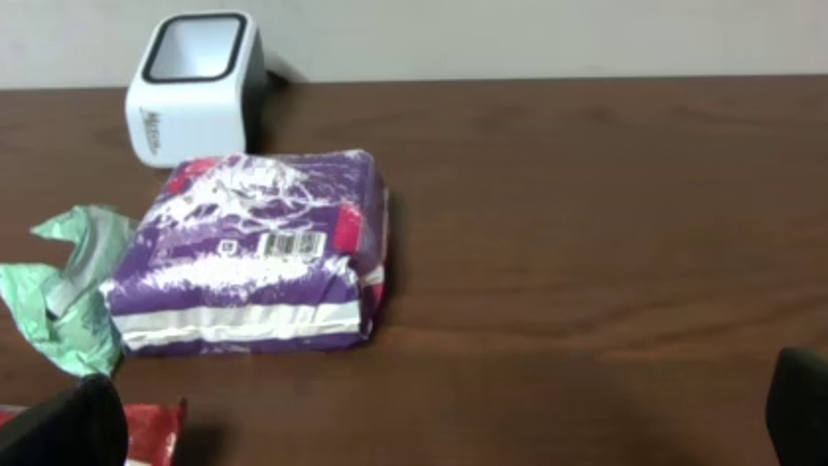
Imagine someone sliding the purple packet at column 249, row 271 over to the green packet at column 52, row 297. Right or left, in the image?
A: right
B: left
B: left

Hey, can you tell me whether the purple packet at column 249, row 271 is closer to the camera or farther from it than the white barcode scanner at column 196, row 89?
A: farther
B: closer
B: closer

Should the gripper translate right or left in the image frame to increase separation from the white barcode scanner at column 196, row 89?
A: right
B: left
A: right

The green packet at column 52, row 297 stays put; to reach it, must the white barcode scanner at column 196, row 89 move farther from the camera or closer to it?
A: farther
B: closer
B: closer

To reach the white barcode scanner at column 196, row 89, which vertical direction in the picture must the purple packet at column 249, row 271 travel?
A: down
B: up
B: up

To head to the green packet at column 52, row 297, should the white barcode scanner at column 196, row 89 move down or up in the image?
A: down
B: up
A: down

